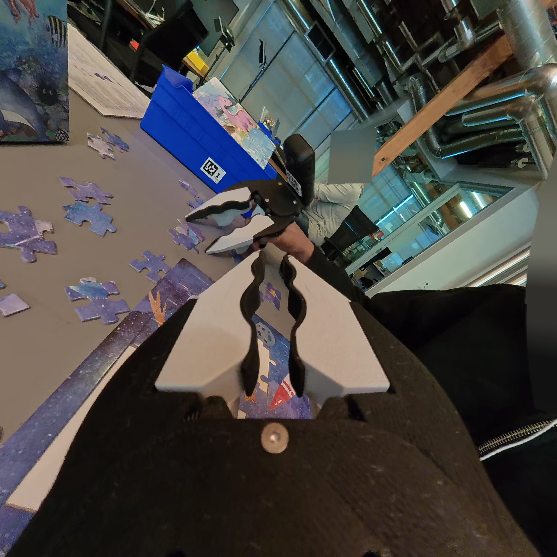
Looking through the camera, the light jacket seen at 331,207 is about 1.86 metres away.
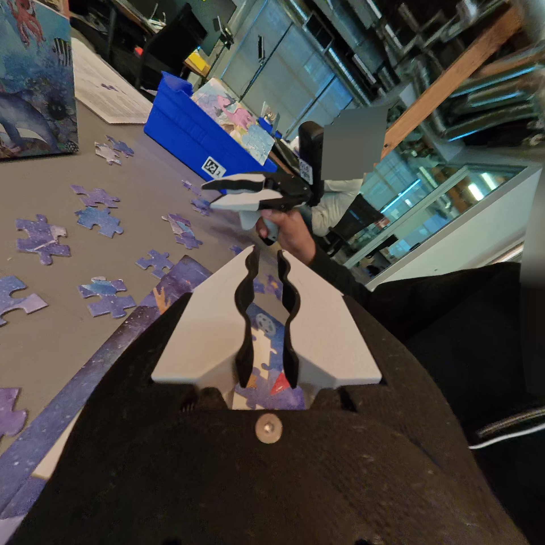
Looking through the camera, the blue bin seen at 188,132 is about 0.42 metres away.
